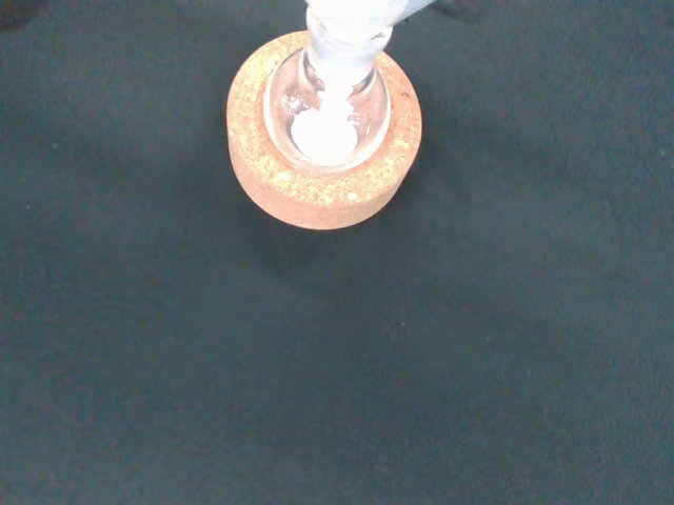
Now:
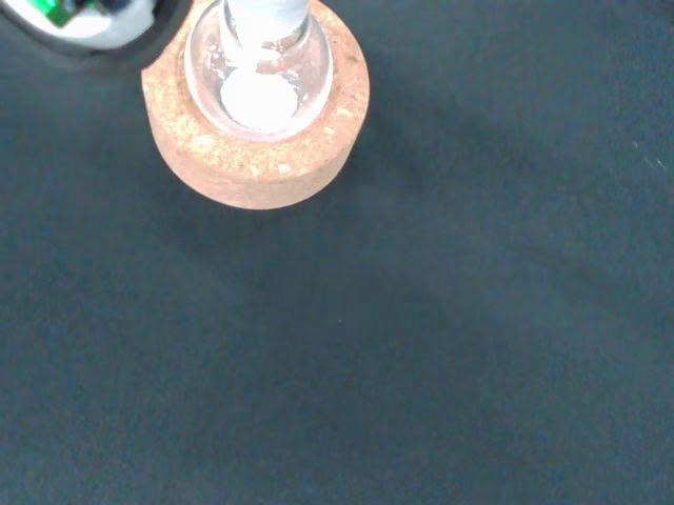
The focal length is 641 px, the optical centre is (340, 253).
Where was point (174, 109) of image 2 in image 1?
[257, 151]
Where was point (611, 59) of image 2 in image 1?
[636, 73]
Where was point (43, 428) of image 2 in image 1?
[161, 426]
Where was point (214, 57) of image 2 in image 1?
[292, 106]
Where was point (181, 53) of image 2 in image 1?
[259, 100]
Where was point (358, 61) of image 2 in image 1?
[410, 96]
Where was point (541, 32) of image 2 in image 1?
[571, 51]
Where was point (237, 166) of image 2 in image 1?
[312, 197]
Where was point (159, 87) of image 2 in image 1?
[243, 132]
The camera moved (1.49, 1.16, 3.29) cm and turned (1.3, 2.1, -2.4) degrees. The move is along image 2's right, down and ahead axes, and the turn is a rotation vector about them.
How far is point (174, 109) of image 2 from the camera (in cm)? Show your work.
Same point in image 1: (257, 151)
Lens distortion: small
Without the rotation = (257, 151) rotated by (-1.3, -2.1, 2.4) degrees = (237, 161)
Disparity in x = 237 - 174 = 63 px
Pixels from centre = 237 - 340 = -103 px
Depth = (focal length * move right - pixels from centre * move ahead) / disparity = (641 * 1.49 - (-103) * 3.29) / 63 = (955.09 - (-338.87)) / 63 = 1293.96 / 63 = 20.5 cm
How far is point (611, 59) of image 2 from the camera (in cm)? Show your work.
Same point in image 1: (636, 73)
Lens distortion: small
Without the rotation = (636, 73) rotated by (-1.3, -2.1, 2.4) degrees = (613, 103)
Disparity in y = 103 - 59 = 44 px
Pixels from centre = 103 - 253 = -150 px
Depth = (focal length * move down - pixels from centre * move ahead) / disparity = (641 * 1.16 - (-150) * 3.29) / 44 = (743.56 - (-493.5)) / 44 = 1237.06 / 44 = 28.1 cm
